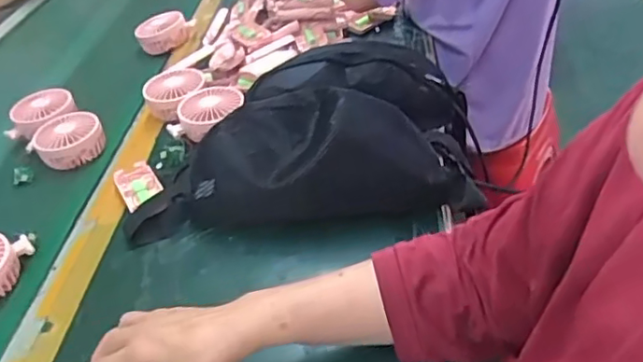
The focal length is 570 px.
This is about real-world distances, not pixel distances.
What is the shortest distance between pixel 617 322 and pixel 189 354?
0.299m

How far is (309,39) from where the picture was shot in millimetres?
864

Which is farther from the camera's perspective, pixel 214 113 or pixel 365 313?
pixel 214 113

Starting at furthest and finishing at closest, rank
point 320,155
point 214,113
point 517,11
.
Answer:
point 517,11, point 214,113, point 320,155

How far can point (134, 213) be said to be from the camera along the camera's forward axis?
0.632 meters

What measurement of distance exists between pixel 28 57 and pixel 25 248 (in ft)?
1.927

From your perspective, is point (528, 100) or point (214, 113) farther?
point (528, 100)

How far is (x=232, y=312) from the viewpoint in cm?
44.7

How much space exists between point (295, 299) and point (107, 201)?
0.330 meters

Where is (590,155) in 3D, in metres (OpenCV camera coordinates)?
(0.139, -0.013, 0.294)

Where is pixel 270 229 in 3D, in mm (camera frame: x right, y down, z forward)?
(-55, 52, 618)

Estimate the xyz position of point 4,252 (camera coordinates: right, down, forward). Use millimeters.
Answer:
(-342, 77, 615)

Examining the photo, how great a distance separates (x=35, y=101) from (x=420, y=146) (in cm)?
56.5

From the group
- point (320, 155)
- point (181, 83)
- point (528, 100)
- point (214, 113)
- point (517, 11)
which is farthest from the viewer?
point (528, 100)

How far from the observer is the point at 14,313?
585 mm

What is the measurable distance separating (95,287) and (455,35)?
63.5 cm

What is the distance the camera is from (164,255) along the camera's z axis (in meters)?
0.609

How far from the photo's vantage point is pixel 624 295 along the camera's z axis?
0.251 metres

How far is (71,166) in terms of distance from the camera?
754 millimetres

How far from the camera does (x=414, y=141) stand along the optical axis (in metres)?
0.606

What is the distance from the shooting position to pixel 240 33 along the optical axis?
2.918ft

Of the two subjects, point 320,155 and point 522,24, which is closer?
point 320,155

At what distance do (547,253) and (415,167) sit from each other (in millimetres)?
286
